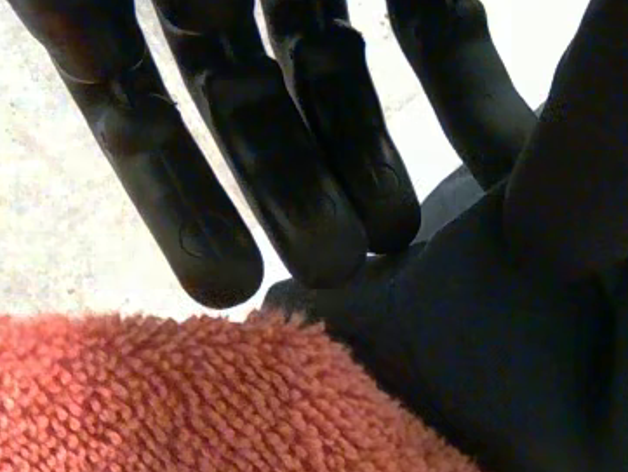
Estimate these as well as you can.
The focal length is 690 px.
How far apart are point (26, 44) and point (72, 201) in real space, point to point? Roughly is fine. 11 cm
Determine whether point (510, 25) is located at a distance greater than 200 cm from the camera. no
Distance of point (136, 216) from the lens? Roughly is fine. 53 cm
Work out how far point (72, 201) is from the camera's viewpoint. Roughly is fine. 51 cm
